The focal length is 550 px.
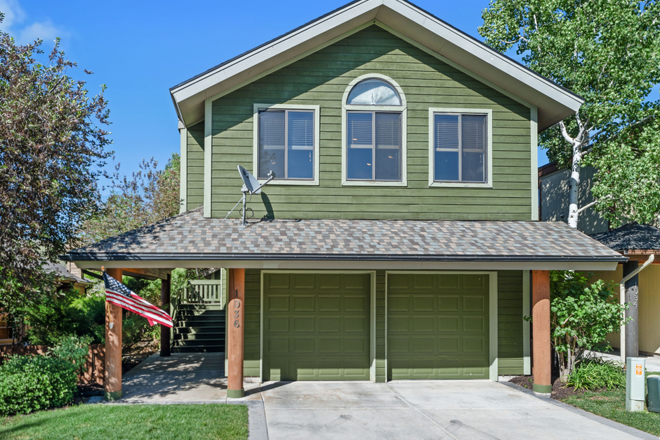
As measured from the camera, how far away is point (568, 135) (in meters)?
18.3

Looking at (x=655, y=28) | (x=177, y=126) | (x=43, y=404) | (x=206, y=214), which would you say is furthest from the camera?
(x=655, y=28)

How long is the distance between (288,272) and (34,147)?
197 inches

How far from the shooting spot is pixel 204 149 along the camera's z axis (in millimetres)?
10918

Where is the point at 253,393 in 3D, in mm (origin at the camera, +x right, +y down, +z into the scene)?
(-1347, 3070, 9754)

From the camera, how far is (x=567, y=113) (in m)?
11.5

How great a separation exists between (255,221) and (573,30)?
12.4 metres

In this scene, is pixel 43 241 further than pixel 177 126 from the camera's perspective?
No

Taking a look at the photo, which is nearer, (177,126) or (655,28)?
(177,126)

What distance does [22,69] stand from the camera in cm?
930

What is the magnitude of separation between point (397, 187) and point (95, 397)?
6714mm

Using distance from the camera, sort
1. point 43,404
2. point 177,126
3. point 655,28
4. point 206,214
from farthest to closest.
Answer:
point 655,28 → point 177,126 → point 206,214 → point 43,404

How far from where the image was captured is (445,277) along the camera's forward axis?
11395mm

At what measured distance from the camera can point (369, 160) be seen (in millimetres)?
11208

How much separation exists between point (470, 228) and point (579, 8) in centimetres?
1081

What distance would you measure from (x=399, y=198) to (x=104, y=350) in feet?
20.8

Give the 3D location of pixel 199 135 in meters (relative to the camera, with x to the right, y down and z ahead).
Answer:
(-2.79, -1.80, 11.80)

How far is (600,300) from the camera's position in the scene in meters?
9.99

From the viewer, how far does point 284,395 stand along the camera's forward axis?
963 cm

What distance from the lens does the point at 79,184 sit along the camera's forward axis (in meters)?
9.79

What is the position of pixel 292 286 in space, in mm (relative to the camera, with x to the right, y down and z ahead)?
(-743, 1340, 11073)

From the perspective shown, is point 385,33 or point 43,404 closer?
point 43,404

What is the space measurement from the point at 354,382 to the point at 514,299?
12.1 ft
